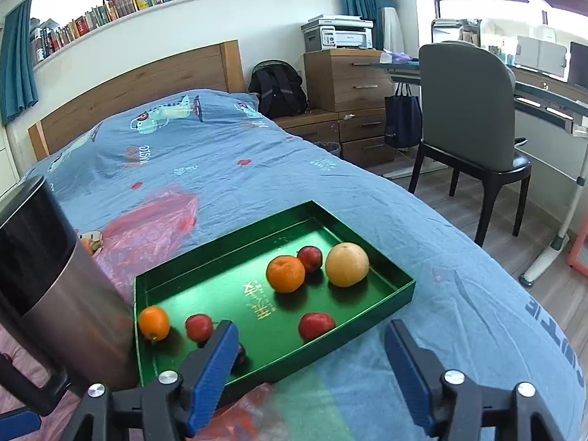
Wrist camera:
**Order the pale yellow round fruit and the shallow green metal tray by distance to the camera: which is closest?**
the pale yellow round fruit

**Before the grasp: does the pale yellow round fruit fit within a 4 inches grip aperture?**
yes

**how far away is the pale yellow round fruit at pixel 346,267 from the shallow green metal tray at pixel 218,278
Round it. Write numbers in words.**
seven inches

